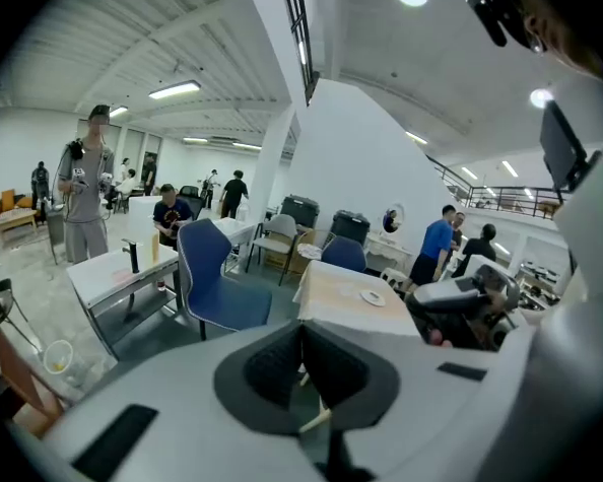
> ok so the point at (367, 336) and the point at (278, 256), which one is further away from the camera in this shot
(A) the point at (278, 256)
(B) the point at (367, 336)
(A) the point at (278, 256)
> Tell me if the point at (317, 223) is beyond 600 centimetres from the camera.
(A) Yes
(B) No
(B) No
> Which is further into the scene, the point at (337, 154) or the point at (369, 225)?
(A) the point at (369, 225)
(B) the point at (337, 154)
(B) the point at (337, 154)
